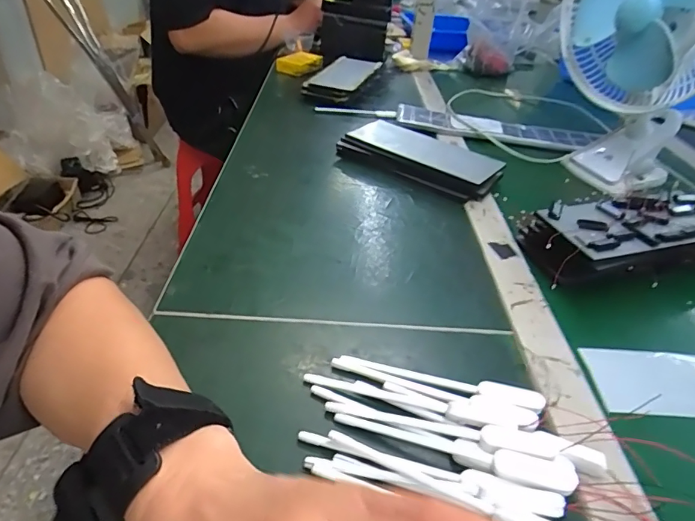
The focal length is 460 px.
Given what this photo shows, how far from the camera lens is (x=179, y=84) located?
3.897ft

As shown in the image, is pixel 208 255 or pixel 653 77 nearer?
pixel 208 255

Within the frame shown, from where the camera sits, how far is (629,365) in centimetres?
37.1

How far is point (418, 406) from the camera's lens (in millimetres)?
314

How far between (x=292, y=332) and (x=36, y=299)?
0.572ft

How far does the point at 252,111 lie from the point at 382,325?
0.473 metres

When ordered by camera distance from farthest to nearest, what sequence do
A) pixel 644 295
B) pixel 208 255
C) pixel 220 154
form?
pixel 220 154, pixel 644 295, pixel 208 255

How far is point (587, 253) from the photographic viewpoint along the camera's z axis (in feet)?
1.324

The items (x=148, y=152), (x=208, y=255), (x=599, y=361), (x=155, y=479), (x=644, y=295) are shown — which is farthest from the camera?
(x=148, y=152)

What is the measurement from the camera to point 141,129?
77.21 inches

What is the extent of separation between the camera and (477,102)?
3.064ft

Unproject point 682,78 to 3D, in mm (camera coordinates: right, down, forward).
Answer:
(383, -207, 526)

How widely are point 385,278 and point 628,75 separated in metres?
0.423

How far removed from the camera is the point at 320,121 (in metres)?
0.734

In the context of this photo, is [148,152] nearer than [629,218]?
No

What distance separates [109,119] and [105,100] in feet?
0.265

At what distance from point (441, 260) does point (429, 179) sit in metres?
0.152

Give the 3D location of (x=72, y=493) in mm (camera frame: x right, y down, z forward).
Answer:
(-133, 113, 224)

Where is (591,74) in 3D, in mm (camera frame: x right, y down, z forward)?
(318, -242, 598)

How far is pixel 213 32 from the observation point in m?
1.027

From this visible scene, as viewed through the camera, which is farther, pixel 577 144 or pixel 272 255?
pixel 577 144

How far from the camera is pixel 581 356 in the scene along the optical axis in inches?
14.82

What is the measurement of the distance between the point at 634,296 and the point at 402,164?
0.973ft
